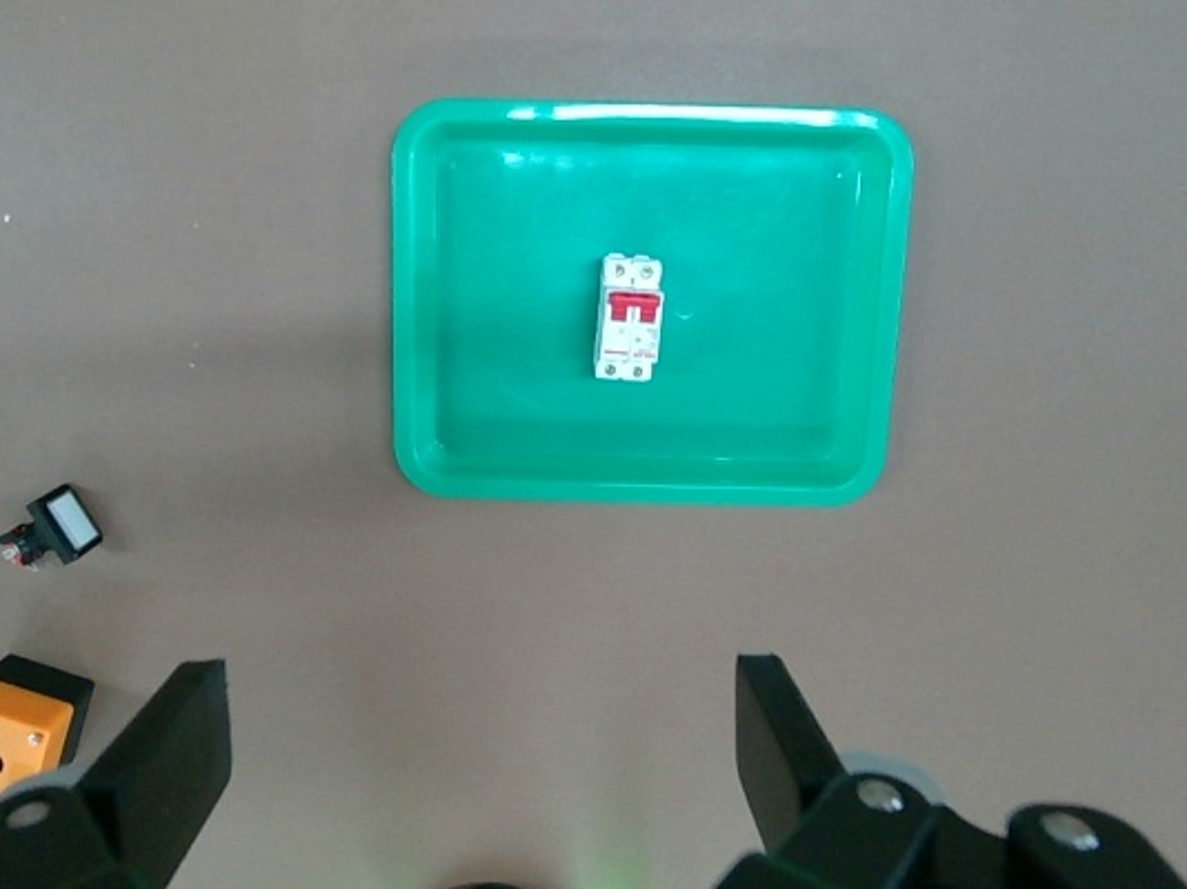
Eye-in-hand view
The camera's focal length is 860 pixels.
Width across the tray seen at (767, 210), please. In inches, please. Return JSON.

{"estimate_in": 13.0}

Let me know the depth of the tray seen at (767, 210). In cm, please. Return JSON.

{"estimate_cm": 57.0}

